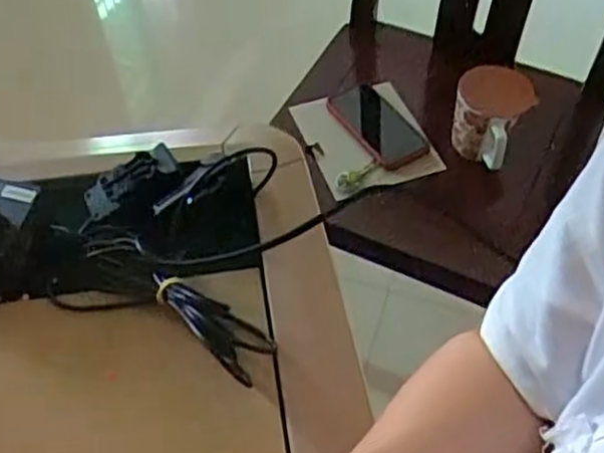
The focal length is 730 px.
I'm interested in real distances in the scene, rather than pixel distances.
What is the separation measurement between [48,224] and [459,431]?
1.106ft

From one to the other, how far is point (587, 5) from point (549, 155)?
0.230 meters

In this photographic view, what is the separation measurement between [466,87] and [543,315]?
0.673m

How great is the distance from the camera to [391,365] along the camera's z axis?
1428 mm

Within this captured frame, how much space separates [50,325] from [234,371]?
0.141 m

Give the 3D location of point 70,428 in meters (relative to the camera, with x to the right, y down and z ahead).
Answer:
(-0.153, 0.134, 0.481)

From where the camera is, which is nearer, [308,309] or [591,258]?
[591,258]

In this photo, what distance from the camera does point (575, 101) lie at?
1150 millimetres

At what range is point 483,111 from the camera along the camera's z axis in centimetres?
96.8

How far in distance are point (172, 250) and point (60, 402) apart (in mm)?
130

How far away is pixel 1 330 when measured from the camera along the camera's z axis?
51.0 cm

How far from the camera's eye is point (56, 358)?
498 mm

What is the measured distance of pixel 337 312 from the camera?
0.502 m

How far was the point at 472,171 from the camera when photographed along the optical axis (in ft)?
3.541

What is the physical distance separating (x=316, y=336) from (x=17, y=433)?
8.24 inches

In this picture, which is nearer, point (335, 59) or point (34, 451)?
point (34, 451)

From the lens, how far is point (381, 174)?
1.013 metres

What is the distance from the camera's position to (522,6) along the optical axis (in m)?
1.097

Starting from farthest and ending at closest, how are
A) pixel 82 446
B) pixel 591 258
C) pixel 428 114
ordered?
pixel 428 114 > pixel 82 446 > pixel 591 258

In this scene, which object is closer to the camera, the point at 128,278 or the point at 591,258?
the point at 591,258

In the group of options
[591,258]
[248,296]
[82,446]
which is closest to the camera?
[591,258]

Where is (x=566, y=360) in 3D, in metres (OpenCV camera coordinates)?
(0.126, 0.064, 0.347)

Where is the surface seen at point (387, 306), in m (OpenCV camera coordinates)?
(0.162, 0.152, 1.379)
